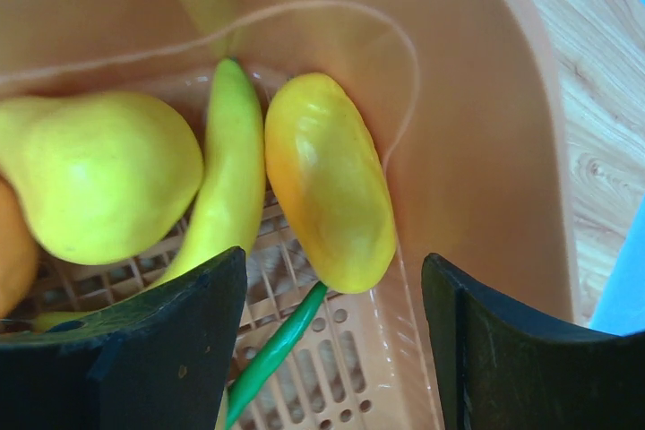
Which direction, as seen by the camera, would carry the banana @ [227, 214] toward the yellow pear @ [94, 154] rather than away from it: left or right? -> left
Is this statement true or false: the orange @ [4, 250] is not to the right of the banana? -> true
To get the yellow pear more centred, should the arm rotate the camera a bit left? -> yes
